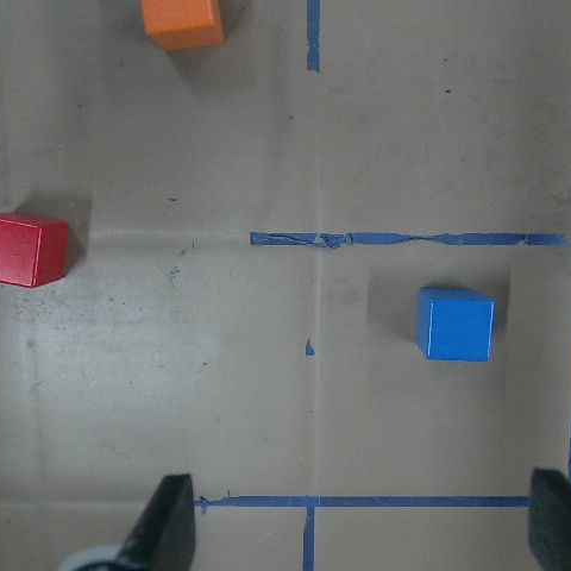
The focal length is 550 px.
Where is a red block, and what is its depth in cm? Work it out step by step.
Position in the image: (20, 250)
Endpoints: (15, 284), (24, 216)
Apparent size = sqrt((24 - 15)^2 + (284 - 216)^2) = 69 px
Real size: about 5.3 cm
Distance = focal length * real size / apparent size = 550 * 5.3 / 69 = 42.2 cm
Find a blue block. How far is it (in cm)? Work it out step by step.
Position in the image: (453, 332)
Endpoints: (453, 359), (456, 289)
Apparent size = sqrt((456 - 453)^2 + (359 - 289)^2) = 70 px
Real size: about 5.8 cm
Distance = focal length * real size / apparent size = 550 * 5.8 / 70 = 45.6 cm
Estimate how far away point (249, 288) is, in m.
0.47
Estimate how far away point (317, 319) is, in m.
0.47
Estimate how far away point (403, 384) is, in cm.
48.5
